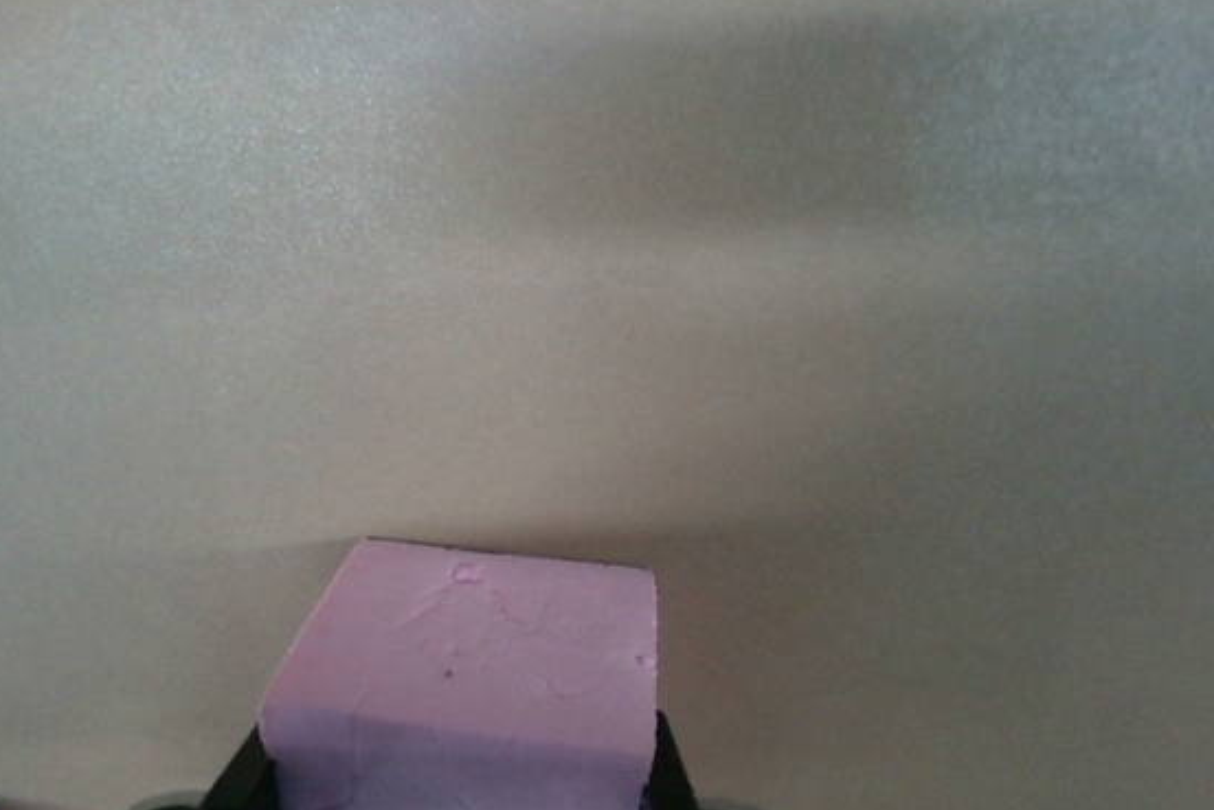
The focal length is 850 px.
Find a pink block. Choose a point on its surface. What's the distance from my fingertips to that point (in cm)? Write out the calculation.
Where the fingertips would meet: pixel (464, 776), depth ≈ 16.4 cm
Pink block: pixel (459, 703), depth ≈ 13.5 cm
Forward = object depth - fingertip depth = 13.5 - 16.4 = -2.9 cm
Right of the fingertips ≈ 0.1 cm
Down from the fingertips ≈ -2.3 cm
Straight-line distance = √(forward² + right² + down²) = √((-2.9)² + 0.1² + (-2.3)²) = 3.7 cm
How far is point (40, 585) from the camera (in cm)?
19.7
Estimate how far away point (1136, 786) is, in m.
0.187
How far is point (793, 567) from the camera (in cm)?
17.7
